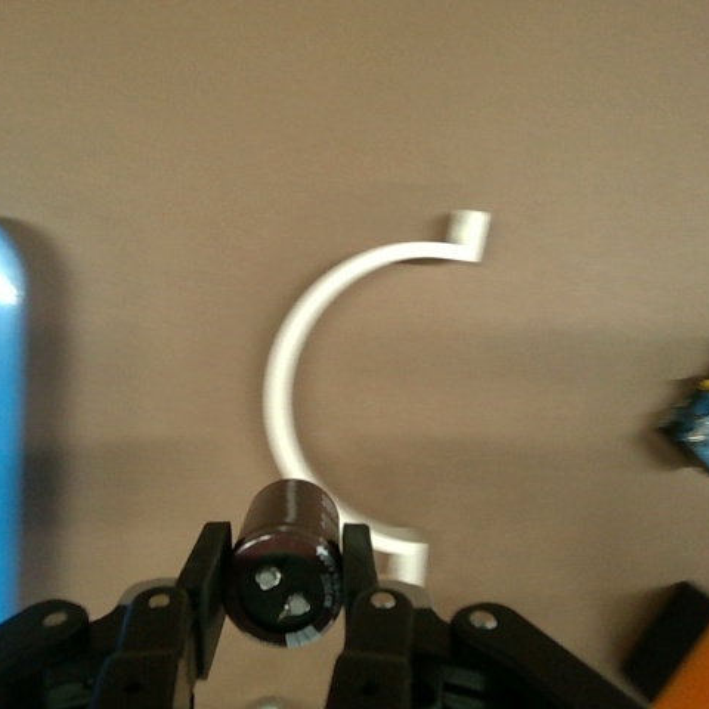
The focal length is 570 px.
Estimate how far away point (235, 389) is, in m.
0.301
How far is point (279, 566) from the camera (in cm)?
13.7
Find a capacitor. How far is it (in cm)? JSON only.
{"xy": [284, 535], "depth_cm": 13.9}
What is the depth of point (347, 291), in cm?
29.9
